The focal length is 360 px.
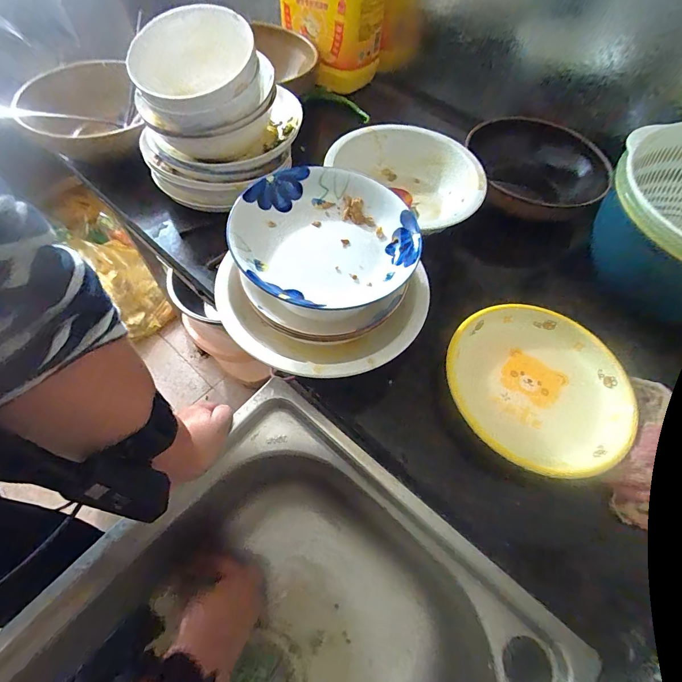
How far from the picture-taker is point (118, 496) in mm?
251

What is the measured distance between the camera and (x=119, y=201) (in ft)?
1.884

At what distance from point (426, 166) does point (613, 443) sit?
0.461 meters

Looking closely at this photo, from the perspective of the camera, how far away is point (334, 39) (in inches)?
26.14

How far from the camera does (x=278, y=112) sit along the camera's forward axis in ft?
1.783

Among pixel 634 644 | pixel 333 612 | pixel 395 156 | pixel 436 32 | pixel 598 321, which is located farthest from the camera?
pixel 436 32

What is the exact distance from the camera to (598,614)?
0.314 meters

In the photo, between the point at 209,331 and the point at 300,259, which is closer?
the point at 300,259

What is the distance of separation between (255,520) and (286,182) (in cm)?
41.9

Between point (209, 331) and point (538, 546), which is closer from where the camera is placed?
point (538, 546)

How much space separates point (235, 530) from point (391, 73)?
919 millimetres

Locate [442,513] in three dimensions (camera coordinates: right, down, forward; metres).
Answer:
(0.100, 0.170, 0.354)

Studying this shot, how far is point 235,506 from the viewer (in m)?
0.469

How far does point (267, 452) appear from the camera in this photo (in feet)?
1.312

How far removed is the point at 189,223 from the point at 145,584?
18.48 inches

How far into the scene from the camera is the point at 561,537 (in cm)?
34.8

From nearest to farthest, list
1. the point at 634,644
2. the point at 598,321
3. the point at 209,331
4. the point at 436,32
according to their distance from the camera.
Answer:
1. the point at 634,644
2. the point at 598,321
3. the point at 436,32
4. the point at 209,331

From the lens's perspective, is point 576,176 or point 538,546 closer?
point 538,546

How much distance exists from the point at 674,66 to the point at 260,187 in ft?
2.147

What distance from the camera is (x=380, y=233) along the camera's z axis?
0.386 metres

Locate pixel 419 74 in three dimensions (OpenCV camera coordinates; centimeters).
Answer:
(16.4, -55.4, 74.5)

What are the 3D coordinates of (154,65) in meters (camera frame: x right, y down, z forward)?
(-0.256, -0.379, 0.492)

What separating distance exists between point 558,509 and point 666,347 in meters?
0.283
